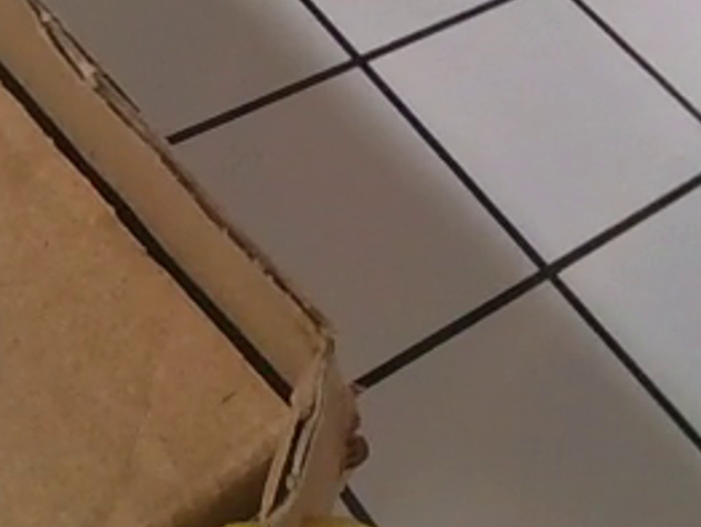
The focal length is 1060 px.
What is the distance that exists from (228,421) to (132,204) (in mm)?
27

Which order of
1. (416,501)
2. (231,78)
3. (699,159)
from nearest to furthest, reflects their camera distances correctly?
(416,501) → (231,78) → (699,159)

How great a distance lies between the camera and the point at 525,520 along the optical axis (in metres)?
0.294

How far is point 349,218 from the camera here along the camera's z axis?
0.334 metres

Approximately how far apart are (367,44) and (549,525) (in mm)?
177

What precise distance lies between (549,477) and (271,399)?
206 millimetres

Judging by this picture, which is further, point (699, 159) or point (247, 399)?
point (699, 159)

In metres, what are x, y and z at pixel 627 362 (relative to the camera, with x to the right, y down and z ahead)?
(0.083, 0.030, 0.330)

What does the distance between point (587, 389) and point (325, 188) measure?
0.329 feet

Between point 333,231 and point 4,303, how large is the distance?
8.73 inches

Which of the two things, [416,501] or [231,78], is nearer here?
[416,501]

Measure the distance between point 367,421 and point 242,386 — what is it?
0.190 meters

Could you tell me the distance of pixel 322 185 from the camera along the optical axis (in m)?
0.339

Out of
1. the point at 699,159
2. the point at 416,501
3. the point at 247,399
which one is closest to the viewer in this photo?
the point at 247,399

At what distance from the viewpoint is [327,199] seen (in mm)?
336

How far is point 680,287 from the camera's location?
13.81 inches

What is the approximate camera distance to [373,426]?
11.75 inches

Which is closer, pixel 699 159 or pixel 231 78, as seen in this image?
pixel 231 78

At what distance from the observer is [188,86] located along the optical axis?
1.143ft

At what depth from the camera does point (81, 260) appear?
11.5 cm

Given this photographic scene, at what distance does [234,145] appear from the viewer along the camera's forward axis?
13.37 inches

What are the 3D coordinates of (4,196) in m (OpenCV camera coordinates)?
(-0.039, -0.008, 0.117)

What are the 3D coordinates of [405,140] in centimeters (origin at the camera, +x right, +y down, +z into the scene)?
(1.8, -4.2, 35.7)
